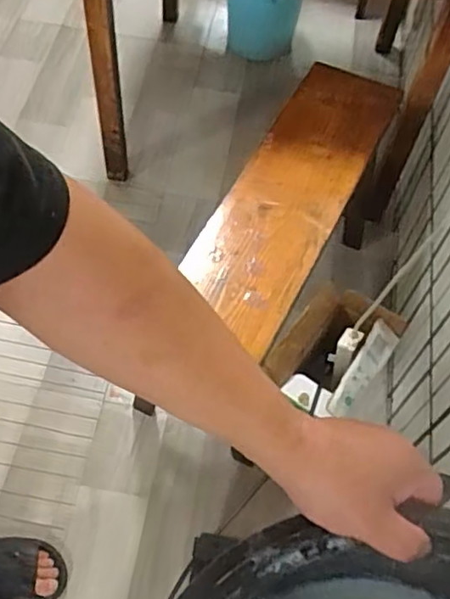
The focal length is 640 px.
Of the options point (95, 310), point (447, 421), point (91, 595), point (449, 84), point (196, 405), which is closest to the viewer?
point (95, 310)

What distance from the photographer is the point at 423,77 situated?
1387mm

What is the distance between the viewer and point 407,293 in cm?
130.2

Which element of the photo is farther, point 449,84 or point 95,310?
point 449,84

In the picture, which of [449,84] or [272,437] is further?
[449,84]

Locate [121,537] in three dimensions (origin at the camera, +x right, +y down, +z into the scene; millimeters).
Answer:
(-201, 459, 1203)

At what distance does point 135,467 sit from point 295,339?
43.5 centimetres

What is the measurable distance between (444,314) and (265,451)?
82.6cm

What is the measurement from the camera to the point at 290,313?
106.3 centimetres

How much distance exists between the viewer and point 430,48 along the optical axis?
4.444 feet

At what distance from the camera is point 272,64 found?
5.948 ft

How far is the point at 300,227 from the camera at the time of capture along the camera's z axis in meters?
1.104

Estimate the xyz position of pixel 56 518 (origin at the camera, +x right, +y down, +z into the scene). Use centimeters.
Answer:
(-32.5, 42.1, 118.9)

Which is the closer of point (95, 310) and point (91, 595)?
point (95, 310)

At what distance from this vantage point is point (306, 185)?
1.153m

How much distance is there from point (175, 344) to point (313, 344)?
28.20 inches

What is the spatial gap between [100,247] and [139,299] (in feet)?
0.122

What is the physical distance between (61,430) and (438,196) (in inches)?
35.53

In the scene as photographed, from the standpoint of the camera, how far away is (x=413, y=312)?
50.22 inches

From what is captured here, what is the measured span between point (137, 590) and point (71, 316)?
0.983 metres

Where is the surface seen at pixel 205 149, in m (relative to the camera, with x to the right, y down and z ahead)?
(-0.053, -0.378, 1.619)

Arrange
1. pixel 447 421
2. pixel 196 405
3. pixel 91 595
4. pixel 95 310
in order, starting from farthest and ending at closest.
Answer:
pixel 91 595
pixel 447 421
pixel 196 405
pixel 95 310

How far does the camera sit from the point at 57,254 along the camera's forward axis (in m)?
0.335
